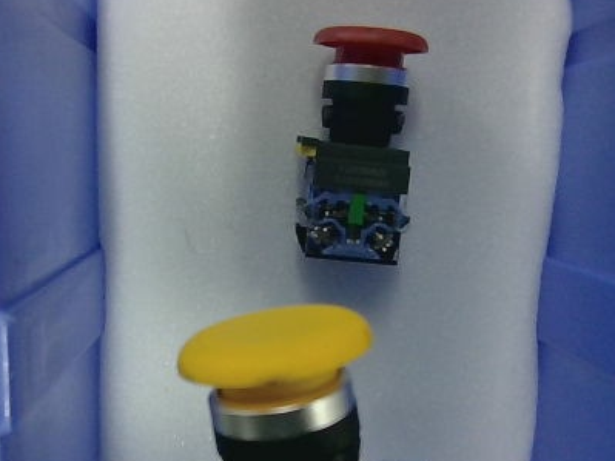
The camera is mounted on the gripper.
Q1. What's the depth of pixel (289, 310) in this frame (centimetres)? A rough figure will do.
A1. 17 centimetres

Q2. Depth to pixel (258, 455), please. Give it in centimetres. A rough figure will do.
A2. 13 centimetres

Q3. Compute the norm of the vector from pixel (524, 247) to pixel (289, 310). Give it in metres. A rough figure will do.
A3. 0.14 metres

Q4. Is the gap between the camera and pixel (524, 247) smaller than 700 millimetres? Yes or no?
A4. Yes

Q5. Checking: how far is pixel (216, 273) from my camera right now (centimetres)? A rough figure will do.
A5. 27 centimetres

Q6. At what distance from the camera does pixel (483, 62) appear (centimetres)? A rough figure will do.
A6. 27 centimetres

